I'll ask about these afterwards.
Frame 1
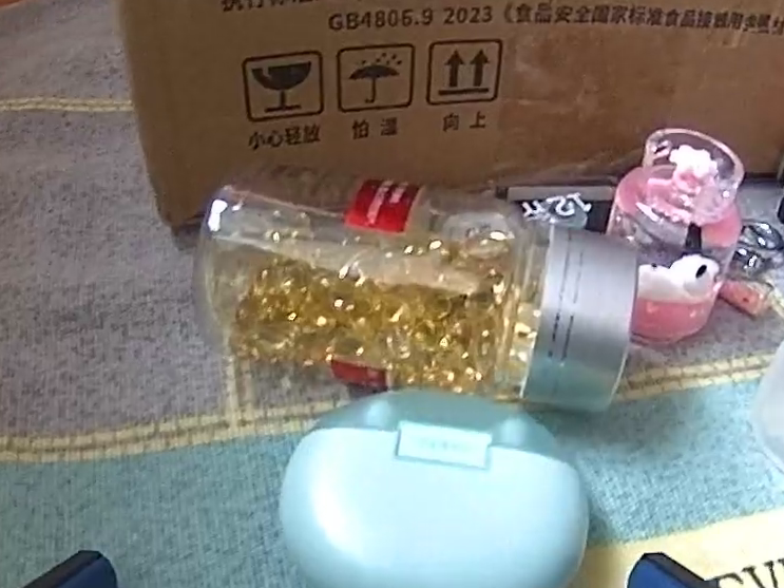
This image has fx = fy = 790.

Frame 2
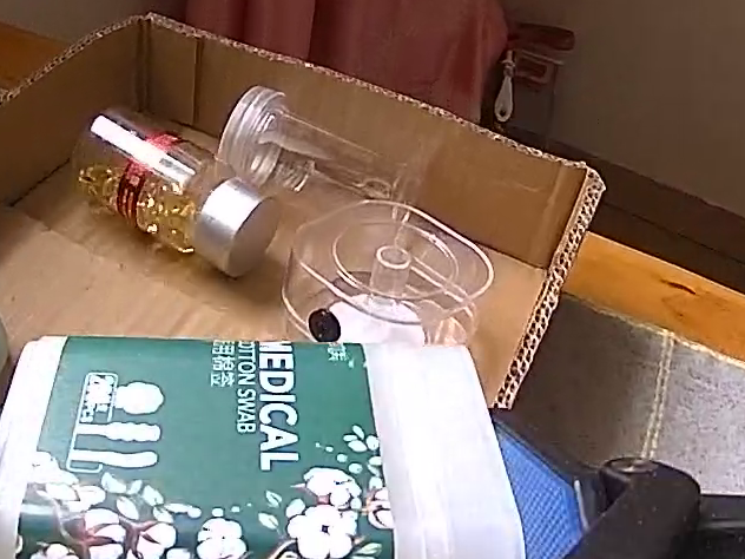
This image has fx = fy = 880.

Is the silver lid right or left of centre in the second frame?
left
